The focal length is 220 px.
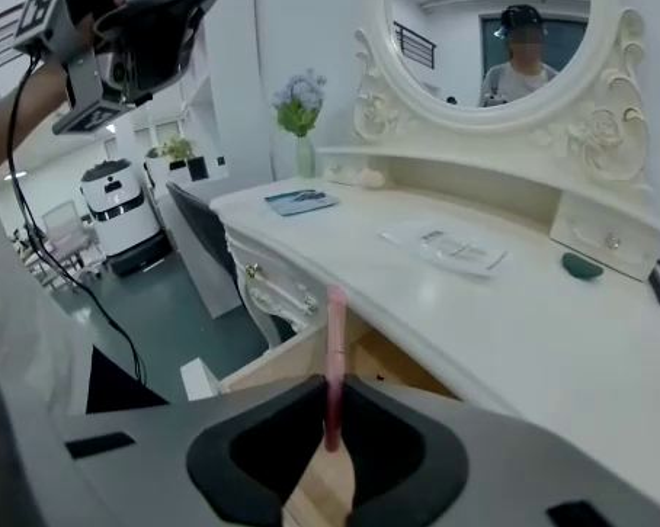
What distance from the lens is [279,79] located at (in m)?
0.79

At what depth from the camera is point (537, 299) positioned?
0.15 meters

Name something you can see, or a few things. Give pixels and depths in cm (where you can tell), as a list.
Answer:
- pencil (333, 357)
- drawer (256, 370): 19.0 cm

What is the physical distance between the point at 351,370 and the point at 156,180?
2.62m

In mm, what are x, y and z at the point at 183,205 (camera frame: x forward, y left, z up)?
(639, 479, 191)

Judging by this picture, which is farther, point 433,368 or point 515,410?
point 433,368

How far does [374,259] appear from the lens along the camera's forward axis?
0.743 ft

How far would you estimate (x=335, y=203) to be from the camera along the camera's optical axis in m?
0.40

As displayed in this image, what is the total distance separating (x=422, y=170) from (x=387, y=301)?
40.7 cm

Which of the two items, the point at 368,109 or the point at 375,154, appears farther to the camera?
the point at 368,109

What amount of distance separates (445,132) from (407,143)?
0.10 meters

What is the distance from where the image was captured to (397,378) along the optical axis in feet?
0.79

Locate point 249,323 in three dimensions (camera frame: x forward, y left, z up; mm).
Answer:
(1233, 477, -349)

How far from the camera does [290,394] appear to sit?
3.24 inches

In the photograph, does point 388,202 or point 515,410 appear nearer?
point 515,410

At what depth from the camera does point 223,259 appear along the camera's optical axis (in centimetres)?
71.8

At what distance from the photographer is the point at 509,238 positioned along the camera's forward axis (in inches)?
9.98

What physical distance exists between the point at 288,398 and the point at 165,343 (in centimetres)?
153.8
